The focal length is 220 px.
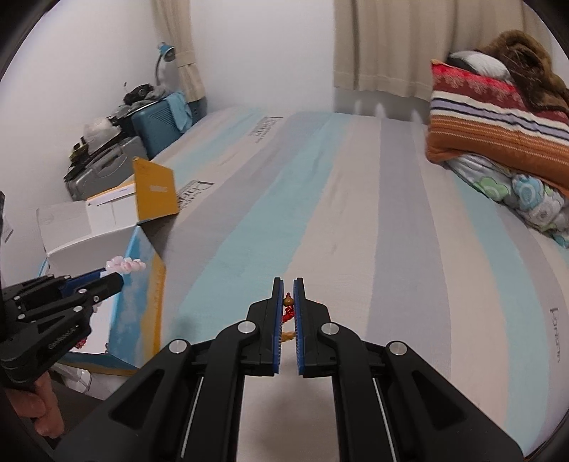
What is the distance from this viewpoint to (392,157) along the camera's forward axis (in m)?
0.683

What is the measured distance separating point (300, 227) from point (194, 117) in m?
1.179

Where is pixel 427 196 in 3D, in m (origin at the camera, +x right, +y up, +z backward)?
(0.386, 0.099, -0.524)

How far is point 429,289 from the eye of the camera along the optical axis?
319 mm

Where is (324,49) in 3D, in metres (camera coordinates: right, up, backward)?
(0.166, 0.898, -0.792)

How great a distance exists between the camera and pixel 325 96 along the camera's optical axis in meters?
0.980

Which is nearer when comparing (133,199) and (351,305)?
(351,305)

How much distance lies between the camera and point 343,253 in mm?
398

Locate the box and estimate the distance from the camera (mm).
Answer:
(139, 284), 277 mm

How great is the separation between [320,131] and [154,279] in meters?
0.822

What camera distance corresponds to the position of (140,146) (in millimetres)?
856

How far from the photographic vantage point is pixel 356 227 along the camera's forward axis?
17.67 inches

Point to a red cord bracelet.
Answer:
[288,311]

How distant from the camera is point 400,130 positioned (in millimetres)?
821

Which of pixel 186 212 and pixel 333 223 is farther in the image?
pixel 186 212

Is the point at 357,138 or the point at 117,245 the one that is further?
the point at 357,138

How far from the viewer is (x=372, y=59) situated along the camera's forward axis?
688 millimetres

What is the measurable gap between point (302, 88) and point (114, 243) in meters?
1.097

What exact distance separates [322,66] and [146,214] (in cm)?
104.6
